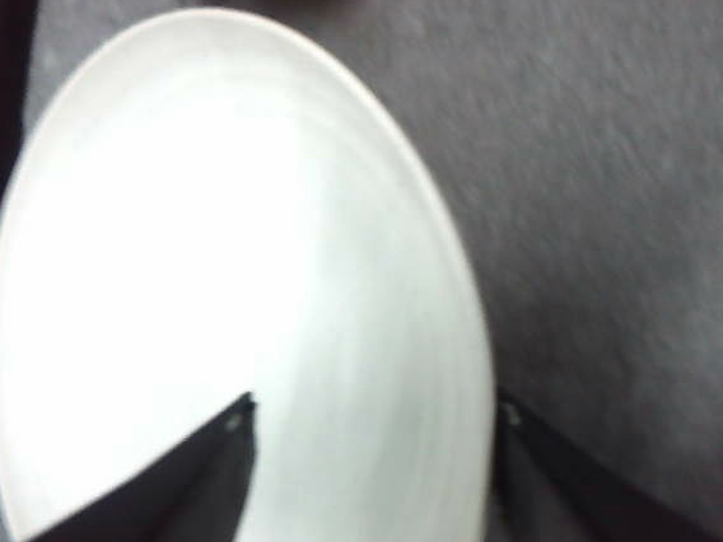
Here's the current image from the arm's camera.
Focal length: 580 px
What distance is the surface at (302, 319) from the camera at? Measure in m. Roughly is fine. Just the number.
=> 0.17
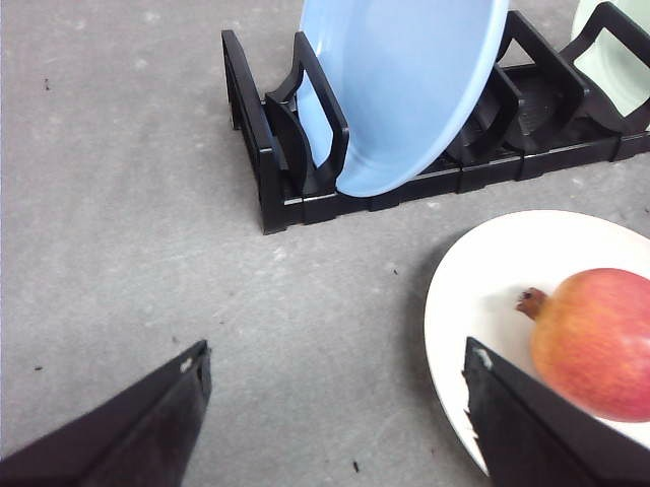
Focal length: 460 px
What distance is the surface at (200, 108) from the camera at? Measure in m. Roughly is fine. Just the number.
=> 0.39
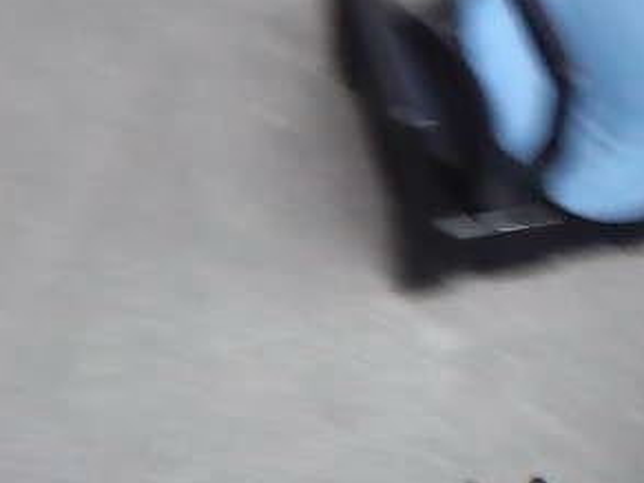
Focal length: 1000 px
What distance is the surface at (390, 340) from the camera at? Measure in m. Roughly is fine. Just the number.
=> 0.33
